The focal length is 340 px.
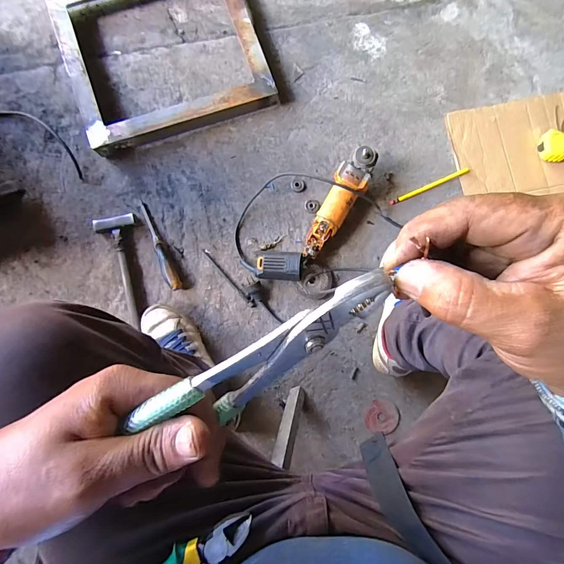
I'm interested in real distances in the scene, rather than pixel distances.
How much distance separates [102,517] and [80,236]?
622 millimetres

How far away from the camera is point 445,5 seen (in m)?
0.786

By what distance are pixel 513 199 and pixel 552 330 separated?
0.186ft

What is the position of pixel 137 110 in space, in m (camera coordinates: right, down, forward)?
(-0.309, -0.376, 0.772)

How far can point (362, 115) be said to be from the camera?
0.757 m

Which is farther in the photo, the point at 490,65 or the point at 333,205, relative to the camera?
the point at 490,65

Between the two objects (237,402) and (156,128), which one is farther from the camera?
(156,128)

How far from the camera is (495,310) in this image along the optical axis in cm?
13.2

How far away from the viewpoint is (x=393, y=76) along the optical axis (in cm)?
76.4

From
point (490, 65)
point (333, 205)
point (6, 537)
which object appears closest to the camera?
point (6, 537)

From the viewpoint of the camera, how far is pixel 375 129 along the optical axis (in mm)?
751

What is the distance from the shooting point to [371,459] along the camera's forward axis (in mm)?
355

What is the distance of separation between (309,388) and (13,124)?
2.780 ft

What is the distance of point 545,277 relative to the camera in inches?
5.26

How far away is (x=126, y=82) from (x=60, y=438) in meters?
0.834

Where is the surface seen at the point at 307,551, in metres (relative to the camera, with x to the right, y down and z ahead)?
(0.023, 0.221, 0.275)

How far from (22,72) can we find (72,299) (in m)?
0.515

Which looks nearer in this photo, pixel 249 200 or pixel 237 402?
pixel 237 402

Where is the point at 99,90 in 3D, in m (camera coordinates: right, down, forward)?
(-0.390, -0.417, 0.775)

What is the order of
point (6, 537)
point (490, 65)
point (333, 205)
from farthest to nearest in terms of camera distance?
point (490, 65)
point (333, 205)
point (6, 537)

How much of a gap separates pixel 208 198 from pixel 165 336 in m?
0.304

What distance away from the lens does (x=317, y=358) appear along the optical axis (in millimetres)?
711

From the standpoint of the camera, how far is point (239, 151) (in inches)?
29.68
